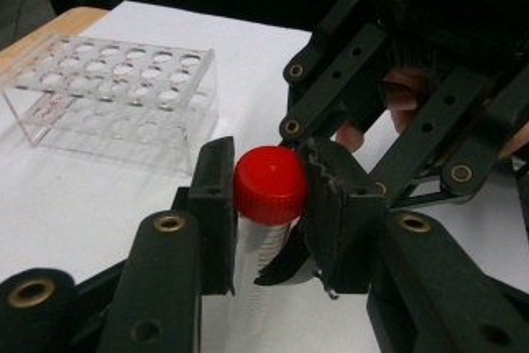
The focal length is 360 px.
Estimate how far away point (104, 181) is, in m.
0.294
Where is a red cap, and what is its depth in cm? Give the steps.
Position in the image: (268, 174)
Opposite edges: (271, 146), (271, 224)
Span in the image = 224 - 146 = 78 px
Physical span ~ 2.2 cm
Distance = focal length * physical span / span in the image = 360 * 2.2 / 78 = 10.2 cm
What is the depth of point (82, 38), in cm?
31.5
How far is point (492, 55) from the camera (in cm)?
10.4
